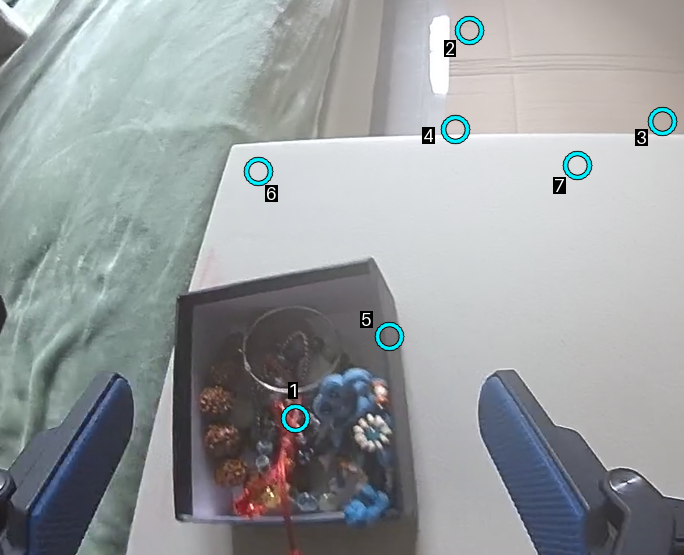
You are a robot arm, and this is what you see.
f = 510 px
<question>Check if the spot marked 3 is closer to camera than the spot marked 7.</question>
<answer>No</answer>
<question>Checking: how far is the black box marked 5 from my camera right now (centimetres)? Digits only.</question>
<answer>23.4</answer>
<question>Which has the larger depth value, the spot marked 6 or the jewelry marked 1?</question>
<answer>spot marked 6</answer>
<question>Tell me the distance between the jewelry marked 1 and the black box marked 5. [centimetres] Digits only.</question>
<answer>5.8</answer>
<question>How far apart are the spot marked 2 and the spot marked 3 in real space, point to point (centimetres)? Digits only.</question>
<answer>42.6</answer>
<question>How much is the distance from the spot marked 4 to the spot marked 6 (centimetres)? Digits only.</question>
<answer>58.4</answer>
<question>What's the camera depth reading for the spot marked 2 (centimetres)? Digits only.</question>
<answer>91.9</answer>
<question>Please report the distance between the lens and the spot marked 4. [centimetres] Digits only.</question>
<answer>83.9</answer>
